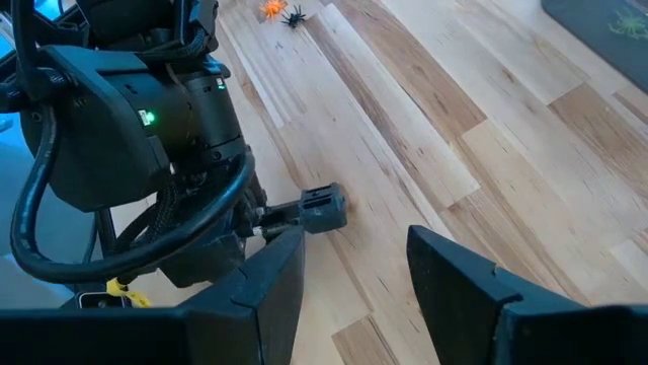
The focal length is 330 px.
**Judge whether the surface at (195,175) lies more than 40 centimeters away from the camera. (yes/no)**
No.

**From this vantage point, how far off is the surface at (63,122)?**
It's 0.160 meters away.

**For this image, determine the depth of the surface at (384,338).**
Close to 0.268 meters.

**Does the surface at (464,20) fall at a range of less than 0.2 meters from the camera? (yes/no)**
No.

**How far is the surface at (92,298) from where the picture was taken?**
Roughly 0.314 meters from the viewpoint.

